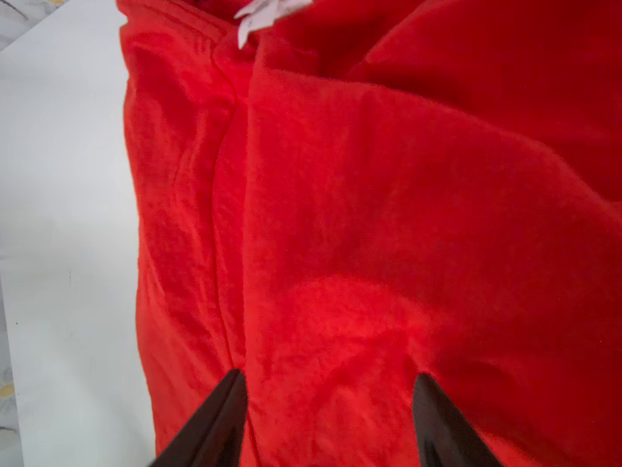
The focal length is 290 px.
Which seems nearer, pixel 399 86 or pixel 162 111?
pixel 399 86

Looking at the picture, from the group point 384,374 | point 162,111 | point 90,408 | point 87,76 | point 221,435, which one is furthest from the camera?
point 90,408

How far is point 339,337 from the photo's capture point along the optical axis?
0.369ft

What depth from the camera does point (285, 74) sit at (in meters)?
0.101

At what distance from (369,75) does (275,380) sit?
0.376 ft

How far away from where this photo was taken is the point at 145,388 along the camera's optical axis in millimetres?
246

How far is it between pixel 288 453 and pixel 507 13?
0.542 feet

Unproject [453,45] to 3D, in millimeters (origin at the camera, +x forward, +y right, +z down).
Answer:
(86, 43, -53)

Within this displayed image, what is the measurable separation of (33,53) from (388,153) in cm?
42.5

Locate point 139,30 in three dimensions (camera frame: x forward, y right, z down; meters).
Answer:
(0.140, -0.081, -0.090)

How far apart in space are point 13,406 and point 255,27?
766 millimetres

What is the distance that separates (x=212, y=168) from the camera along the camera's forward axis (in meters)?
0.137

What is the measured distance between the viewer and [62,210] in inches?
12.13

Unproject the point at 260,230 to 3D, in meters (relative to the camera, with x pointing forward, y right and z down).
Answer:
(0.111, -0.019, -0.001)

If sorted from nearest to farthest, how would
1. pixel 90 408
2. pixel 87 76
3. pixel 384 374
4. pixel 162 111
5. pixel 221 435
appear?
pixel 221 435 < pixel 384 374 < pixel 162 111 < pixel 87 76 < pixel 90 408

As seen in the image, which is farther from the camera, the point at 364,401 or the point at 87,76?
the point at 87,76

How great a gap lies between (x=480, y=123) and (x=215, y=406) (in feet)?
0.338

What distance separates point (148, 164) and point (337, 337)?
4.61 inches

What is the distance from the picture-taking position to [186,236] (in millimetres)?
143

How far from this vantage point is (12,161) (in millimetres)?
380

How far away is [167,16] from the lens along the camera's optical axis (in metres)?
0.130

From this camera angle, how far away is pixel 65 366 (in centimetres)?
34.4
